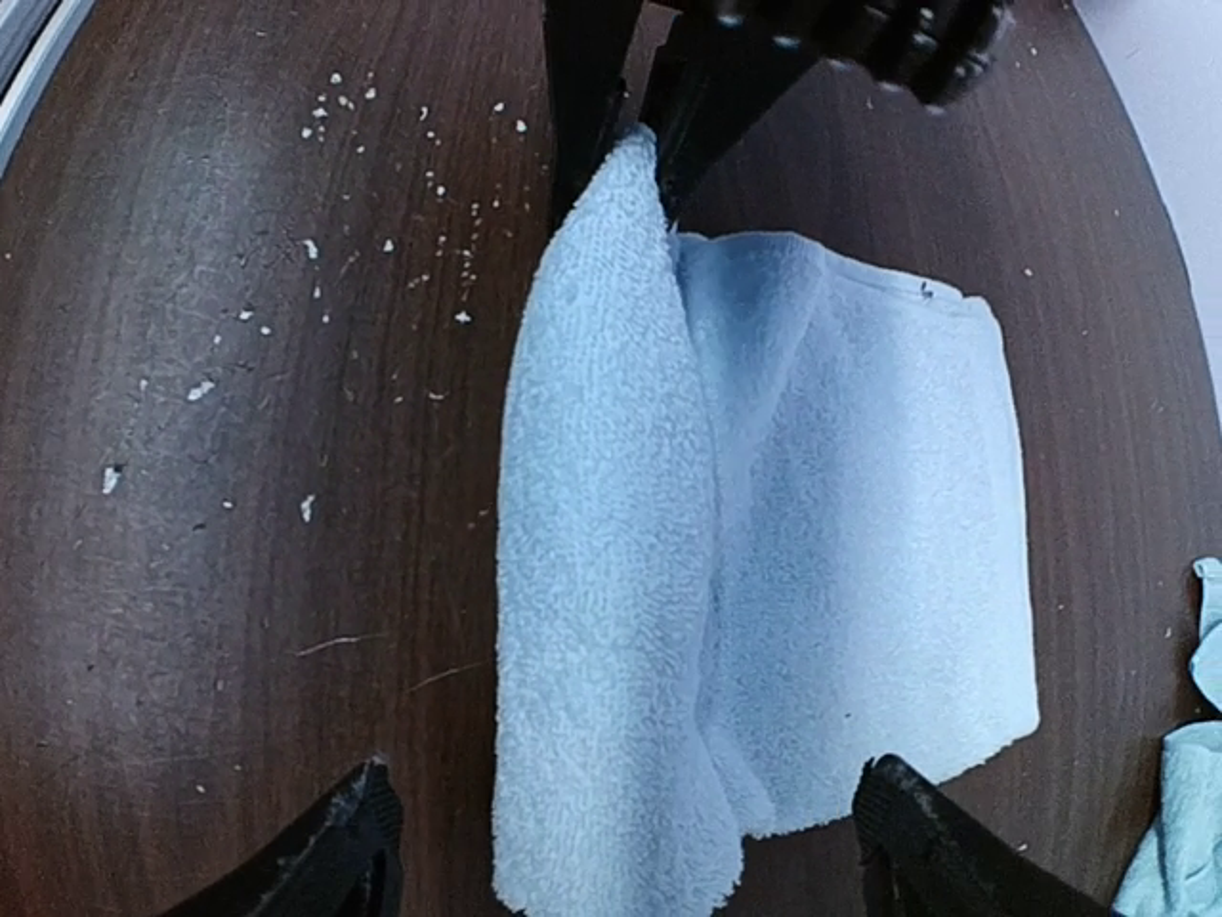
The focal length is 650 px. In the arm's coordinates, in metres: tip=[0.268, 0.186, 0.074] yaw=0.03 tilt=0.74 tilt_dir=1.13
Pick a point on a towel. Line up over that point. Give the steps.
Towel: at (760, 553)
Going straight down, the gripper lands at: (603, 783)
Gap right in the picture ≈ 0.065 m
Gap up in the picture ≈ 0.045 m
Picture right, in the arm's axes = (cos(yaw), sin(yaw)) = (cos(0.03), sin(0.03)) = (1.000, 0.030)
Picture up, in the arm's axes = (-sin(yaw), cos(yaw)) = (-0.030, 1.000)
Move = gap right * picture right + gap up * picture up = 0.065 * (1.000, 0.030) + 0.045 * (-0.030, 1.000) = (0.064, 0.047) m
Goal = tip + move = (0.268, 0.186) + (0.064, 0.047) = (0.332, 0.233) m
Length of the move = sqrt(0.064^2 + 0.047^2) = 0.079 m
Lined up before moving (within 0.02 m)? 0.079 >= 0.02, so no
